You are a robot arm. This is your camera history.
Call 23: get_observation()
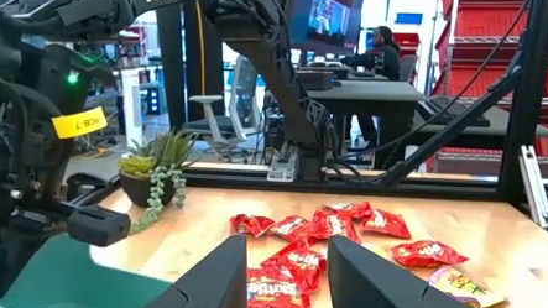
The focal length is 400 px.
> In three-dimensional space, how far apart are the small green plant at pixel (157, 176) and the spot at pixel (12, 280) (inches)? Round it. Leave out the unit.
13
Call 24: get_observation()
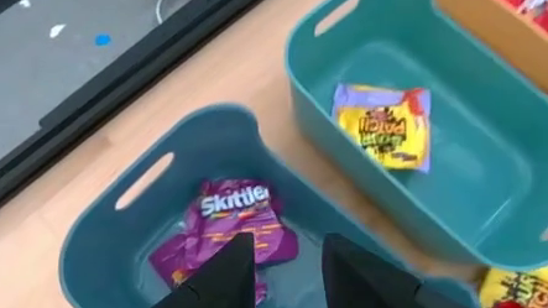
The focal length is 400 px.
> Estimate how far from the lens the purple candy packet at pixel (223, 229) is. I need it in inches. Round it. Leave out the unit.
11
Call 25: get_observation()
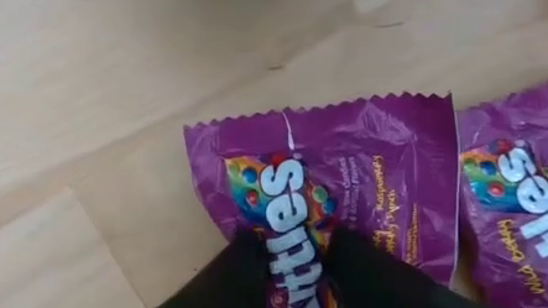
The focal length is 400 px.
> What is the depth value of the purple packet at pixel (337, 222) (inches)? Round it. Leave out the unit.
4
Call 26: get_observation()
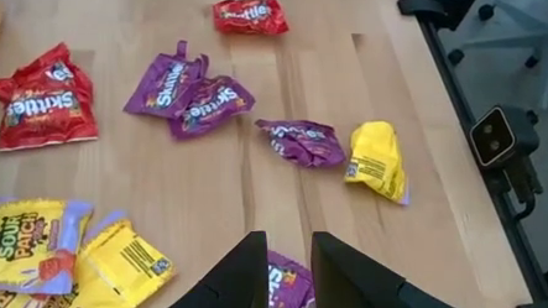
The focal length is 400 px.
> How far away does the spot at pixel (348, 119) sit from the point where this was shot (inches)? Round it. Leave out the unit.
16
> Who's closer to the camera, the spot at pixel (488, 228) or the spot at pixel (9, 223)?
spot at pixel (9, 223)
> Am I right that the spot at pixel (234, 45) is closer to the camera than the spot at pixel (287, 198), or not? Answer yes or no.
No.
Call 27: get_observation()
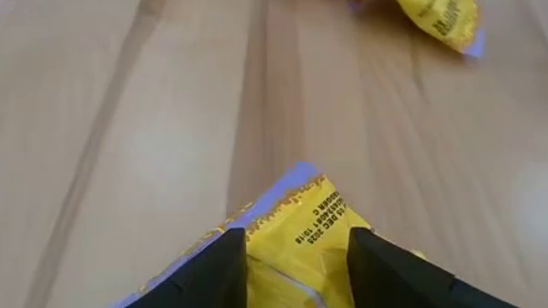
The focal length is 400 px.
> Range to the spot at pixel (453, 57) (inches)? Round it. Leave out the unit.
6
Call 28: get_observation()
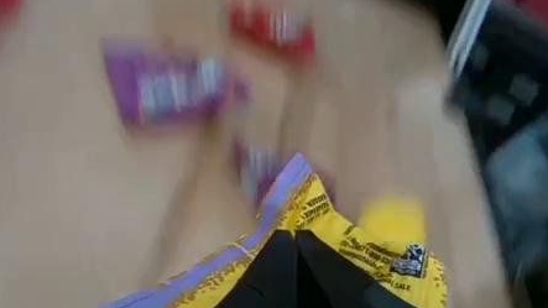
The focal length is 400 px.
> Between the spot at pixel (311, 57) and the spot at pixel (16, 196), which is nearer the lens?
spot at pixel (16, 196)
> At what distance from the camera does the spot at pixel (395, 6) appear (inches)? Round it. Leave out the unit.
21
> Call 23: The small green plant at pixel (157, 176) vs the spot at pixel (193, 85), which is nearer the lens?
small green plant at pixel (157, 176)
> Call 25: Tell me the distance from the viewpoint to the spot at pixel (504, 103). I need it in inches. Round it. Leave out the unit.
4
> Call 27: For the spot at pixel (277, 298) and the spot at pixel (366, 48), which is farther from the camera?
spot at pixel (366, 48)
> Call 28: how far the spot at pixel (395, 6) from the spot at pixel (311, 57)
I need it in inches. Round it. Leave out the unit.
10
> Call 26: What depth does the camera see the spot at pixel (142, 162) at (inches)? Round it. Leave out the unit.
14
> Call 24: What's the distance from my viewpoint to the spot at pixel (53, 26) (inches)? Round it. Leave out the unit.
55
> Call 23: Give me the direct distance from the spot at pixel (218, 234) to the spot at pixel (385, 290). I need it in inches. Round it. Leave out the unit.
20
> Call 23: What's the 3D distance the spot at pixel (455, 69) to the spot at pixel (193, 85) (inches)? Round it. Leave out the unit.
81
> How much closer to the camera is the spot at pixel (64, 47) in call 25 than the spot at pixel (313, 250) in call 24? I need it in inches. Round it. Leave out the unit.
7
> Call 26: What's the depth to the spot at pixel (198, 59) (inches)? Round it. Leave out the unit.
16
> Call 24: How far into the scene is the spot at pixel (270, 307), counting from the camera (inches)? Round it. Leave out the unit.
11
